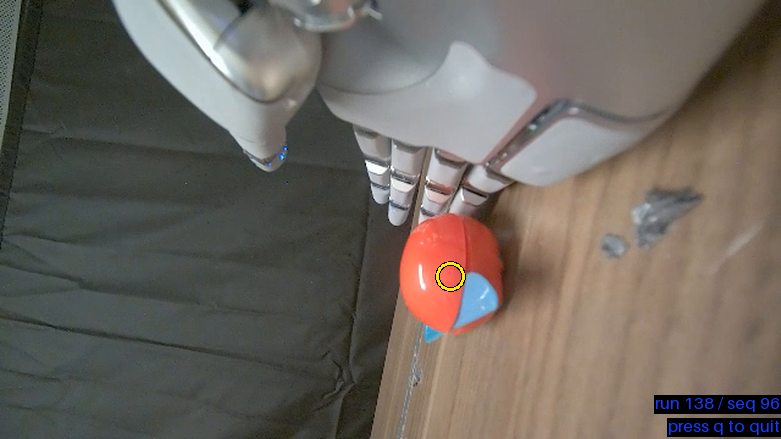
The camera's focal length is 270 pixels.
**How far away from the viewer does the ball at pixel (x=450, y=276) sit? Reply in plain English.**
Approximately 114 mm.

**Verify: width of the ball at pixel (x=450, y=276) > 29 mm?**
Yep.

